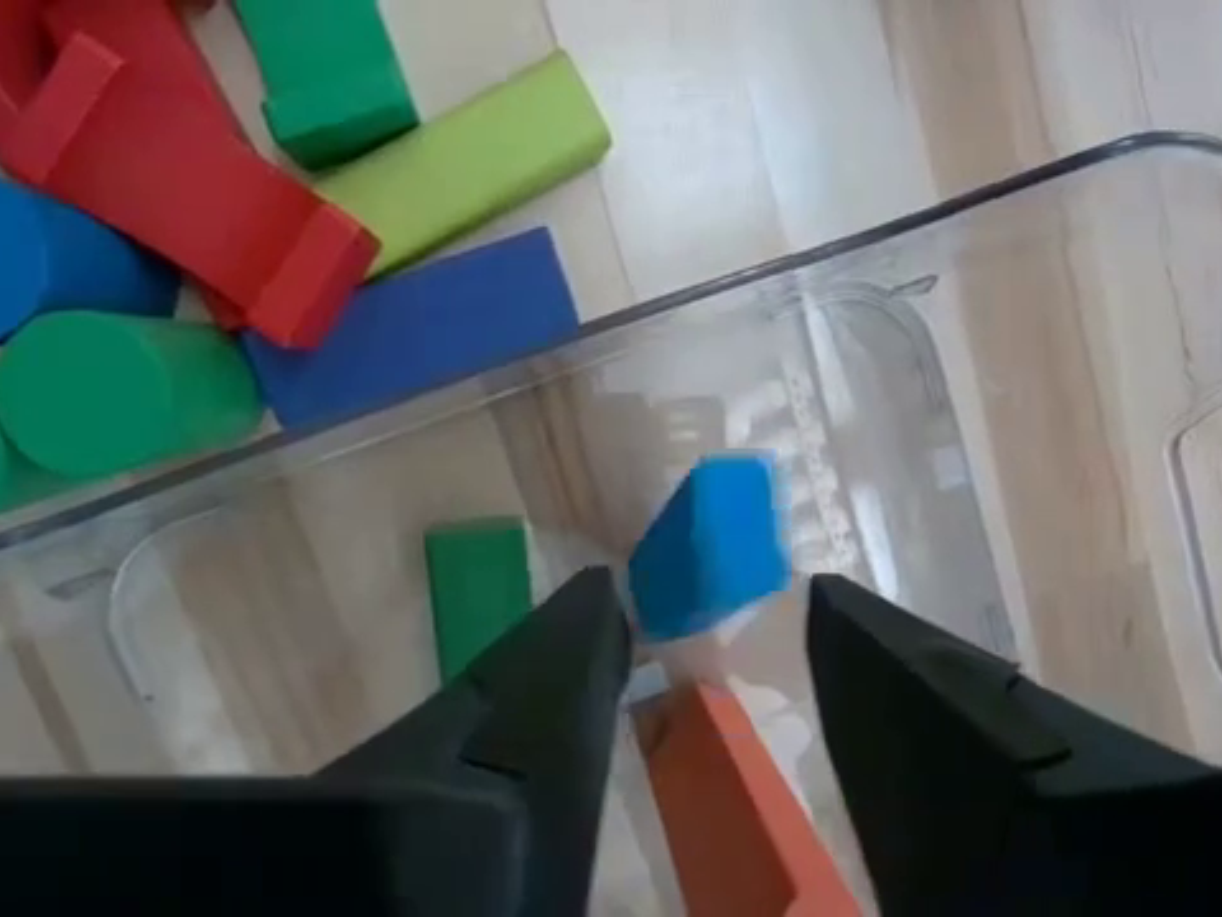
Is the blue block @ (467, 314) wider than a width of 6.5cm?
no

On screen, relative to the green block @ (523, 136), is the blue block @ (467, 314) up or down?
down

